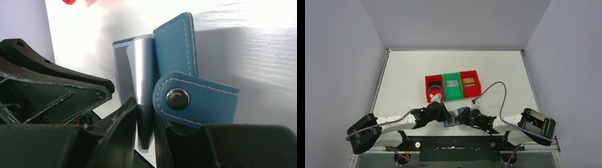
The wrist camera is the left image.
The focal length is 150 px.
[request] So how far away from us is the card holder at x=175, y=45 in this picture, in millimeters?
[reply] 102
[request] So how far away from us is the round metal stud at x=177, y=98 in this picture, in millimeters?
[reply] 82
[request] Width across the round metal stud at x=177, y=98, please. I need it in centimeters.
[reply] 1.2
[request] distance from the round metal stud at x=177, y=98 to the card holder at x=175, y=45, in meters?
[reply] 0.039
